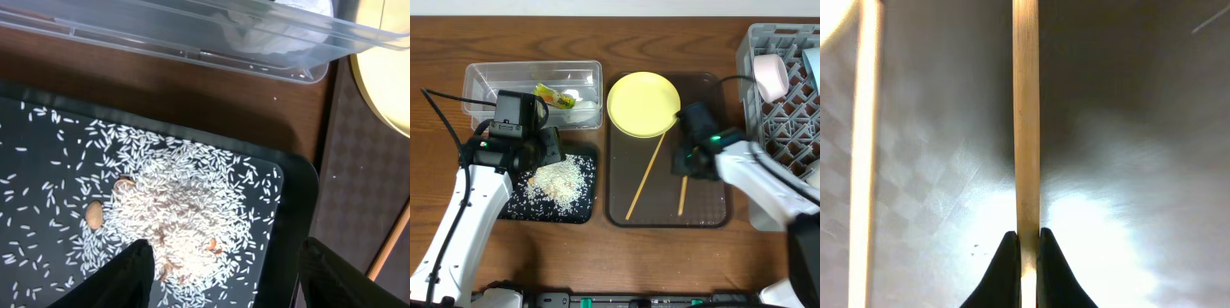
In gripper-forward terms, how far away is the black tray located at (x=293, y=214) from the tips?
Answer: 11.8 cm
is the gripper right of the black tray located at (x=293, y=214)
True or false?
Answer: false
